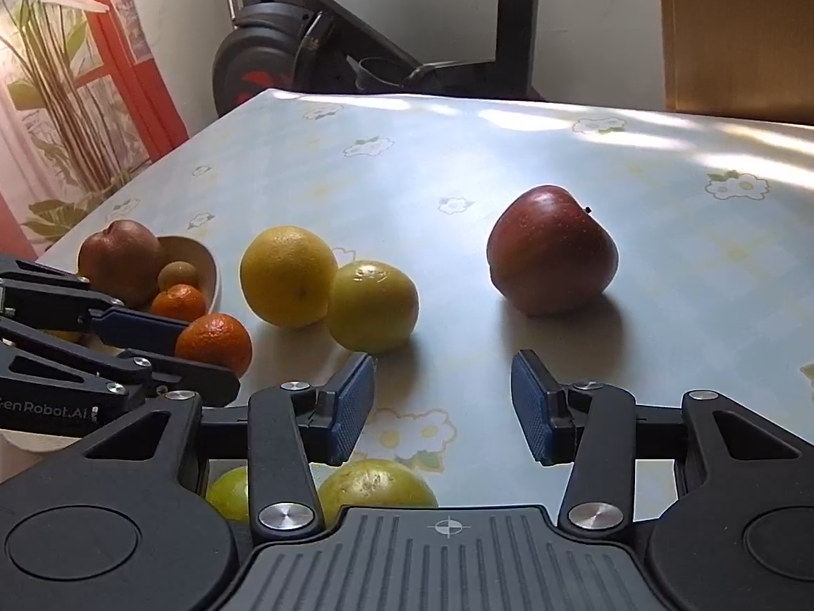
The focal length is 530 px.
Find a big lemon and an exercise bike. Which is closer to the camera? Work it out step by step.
Big lemon: at (288, 269), depth ≈ 26.2 cm
Exercise bike: at (296, 39), depth ≈ 99.0 cm
Compare the depths: 26.2 < 99.0
Closer to the camera: big lemon
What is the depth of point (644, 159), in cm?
35.9
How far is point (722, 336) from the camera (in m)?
0.223
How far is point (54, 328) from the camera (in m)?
0.189
